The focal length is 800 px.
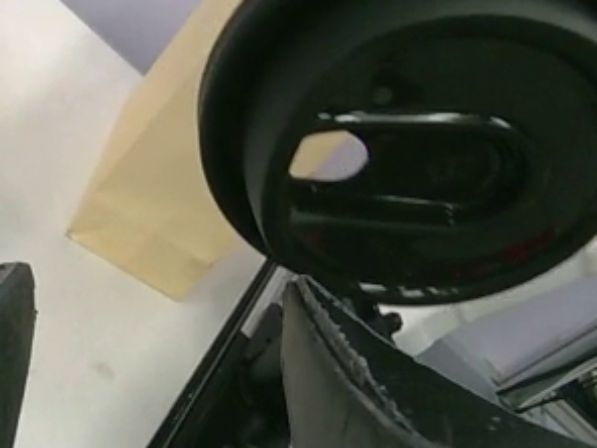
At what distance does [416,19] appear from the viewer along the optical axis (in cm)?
12.0

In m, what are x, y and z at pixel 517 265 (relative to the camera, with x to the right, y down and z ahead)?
(0.041, 0.008, 0.157)

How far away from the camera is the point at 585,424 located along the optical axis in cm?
98.0

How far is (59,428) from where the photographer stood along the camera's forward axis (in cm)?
51.2

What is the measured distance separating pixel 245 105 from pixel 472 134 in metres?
0.038

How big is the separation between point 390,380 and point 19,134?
610mm

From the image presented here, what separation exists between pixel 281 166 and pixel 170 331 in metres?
0.516

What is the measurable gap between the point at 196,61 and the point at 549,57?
0.424m

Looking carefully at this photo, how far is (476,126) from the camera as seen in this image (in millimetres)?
132

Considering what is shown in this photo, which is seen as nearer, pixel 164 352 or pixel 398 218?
pixel 398 218

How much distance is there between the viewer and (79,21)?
80.2cm

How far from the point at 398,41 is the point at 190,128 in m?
0.441

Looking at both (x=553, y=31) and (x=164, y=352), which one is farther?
(x=164, y=352)

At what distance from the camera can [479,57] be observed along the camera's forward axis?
12.6 cm

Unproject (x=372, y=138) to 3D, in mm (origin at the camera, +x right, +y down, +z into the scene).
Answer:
(12, -14, 133)

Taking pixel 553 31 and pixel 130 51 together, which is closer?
pixel 553 31

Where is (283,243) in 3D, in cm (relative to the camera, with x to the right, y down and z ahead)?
(-0.3, 0.3, 14.4)

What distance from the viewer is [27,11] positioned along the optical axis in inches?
29.71

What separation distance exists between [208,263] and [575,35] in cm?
51.9

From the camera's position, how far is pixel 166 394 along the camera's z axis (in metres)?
0.590

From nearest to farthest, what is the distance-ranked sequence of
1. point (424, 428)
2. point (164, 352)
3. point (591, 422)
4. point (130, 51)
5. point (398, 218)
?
point (424, 428)
point (398, 218)
point (164, 352)
point (130, 51)
point (591, 422)

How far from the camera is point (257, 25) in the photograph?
0.426 feet

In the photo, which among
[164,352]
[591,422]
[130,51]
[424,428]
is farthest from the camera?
[591,422]
